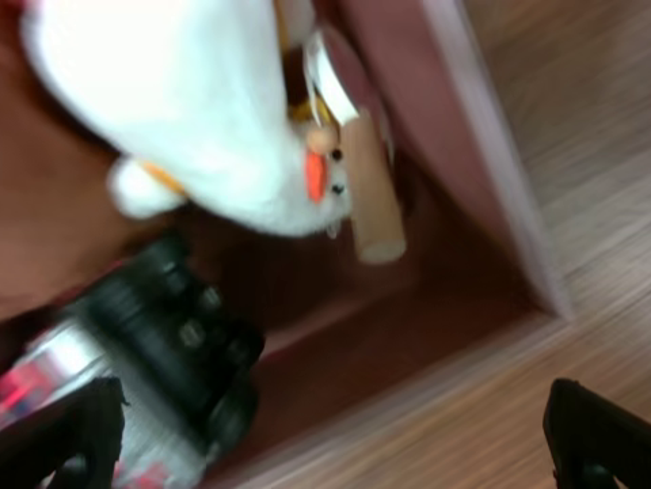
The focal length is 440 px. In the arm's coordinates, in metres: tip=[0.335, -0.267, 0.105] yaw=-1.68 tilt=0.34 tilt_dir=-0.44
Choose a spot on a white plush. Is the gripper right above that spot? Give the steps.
White plush: pixel (160, 68)
Where the gripper would land: (306, 284)
Offset right in the picture: about -0.045 m
Offset up in the picture: about 0.079 m
Picture right, in the arm's axes = (cos(yaw), sin(yaw)) = (cos(-1.68), sin(-1.68)) = (-0.109, -0.994)
Picture up, in the arm's axes = (-sin(yaw), cos(yaw)) = (0.994, -0.109)
Move = offset right * picture right + offset up * picture up = -0.045 * (-0.109, -0.994) + 0.079 * (0.994, -0.109) = (0.083, 0.036) m
New position = tip + move = (0.335, -0.267) + (0.083, 0.036) = (0.418, -0.231) m
Distance to move = sqrt(0.083^2 + 0.036^2) = 0.090 m
Lined up (within 0.02 m)? 0.090 >= 0.02, so no
